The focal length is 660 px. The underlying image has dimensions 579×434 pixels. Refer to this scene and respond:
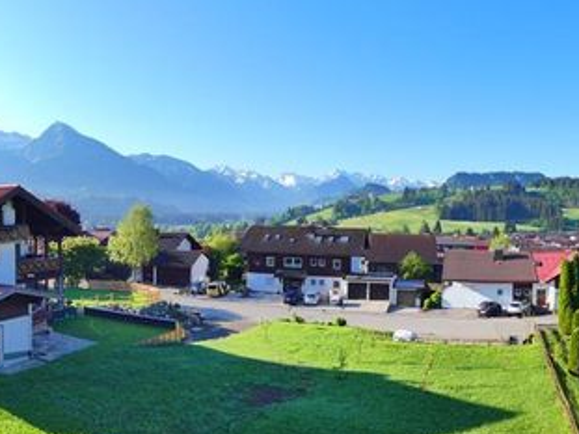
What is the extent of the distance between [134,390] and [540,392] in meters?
15.6

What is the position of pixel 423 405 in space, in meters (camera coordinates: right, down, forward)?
(5.02, 6.99, 24.10)

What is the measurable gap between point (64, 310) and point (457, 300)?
3026 centimetres

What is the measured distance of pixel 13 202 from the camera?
33347mm

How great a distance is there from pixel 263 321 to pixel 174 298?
1453 centimetres

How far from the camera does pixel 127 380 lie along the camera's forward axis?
84.8ft

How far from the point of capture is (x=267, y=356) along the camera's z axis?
1270 inches

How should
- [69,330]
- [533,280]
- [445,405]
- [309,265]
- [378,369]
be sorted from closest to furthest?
[445,405]
[378,369]
[69,330]
[533,280]
[309,265]

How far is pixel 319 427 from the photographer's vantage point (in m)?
21.6

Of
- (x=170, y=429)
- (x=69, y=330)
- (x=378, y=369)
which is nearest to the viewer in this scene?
(x=170, y=429)

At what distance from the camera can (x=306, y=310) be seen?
51.8 m

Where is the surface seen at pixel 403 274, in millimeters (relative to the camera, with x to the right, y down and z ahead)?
(10565, 5306, 59858)

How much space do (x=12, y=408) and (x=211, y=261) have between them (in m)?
47.5

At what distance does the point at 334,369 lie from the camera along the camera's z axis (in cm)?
2975

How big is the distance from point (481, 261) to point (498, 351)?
24830 millimetres

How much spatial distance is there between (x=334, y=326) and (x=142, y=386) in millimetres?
16657

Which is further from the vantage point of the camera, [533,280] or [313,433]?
[533,280]

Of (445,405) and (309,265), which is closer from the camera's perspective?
(445,405)

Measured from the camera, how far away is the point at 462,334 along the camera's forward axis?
39.9 m

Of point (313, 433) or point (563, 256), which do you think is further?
point (563, 256)

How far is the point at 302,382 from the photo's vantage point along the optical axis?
1085 inches

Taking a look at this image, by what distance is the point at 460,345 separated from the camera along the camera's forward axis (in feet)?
108

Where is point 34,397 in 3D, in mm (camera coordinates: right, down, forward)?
(-8226, 5889, 22517)
